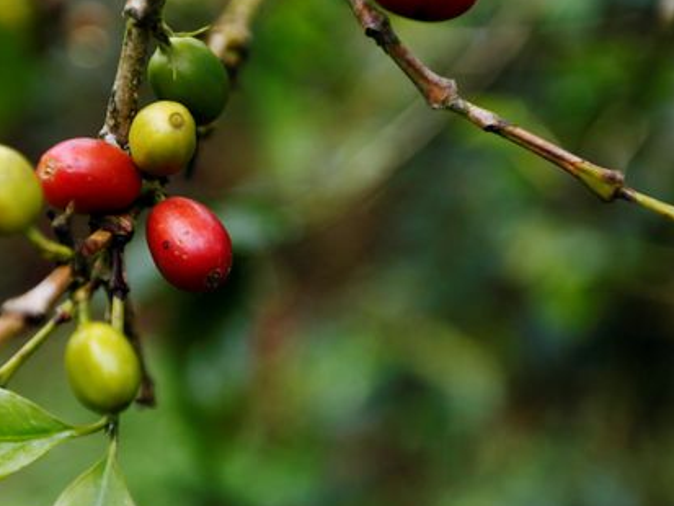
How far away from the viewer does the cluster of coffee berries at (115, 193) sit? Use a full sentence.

In this image, the depth of the cluster of coffee berries at (115, 193) is roughly 20.7 centimetres.

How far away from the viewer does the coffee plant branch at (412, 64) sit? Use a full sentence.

In this image, the depth of the coffee plant branch at (412, 64) is roughly 20.3 centimetres.

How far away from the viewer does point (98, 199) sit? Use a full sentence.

In this image, the depth of point (98, 199) is roughly 20.6 centimetres.

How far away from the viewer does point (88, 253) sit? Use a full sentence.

In this image, the depth of point (88, 253) is roughly 20.4 centimetres.

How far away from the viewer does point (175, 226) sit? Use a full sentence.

In this image, the depth of point (175, 226) is roughly 21.1 centimetres.

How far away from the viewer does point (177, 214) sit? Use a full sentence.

In this image, the depth of point (177, 214) is roughly 21.2 centimetres.

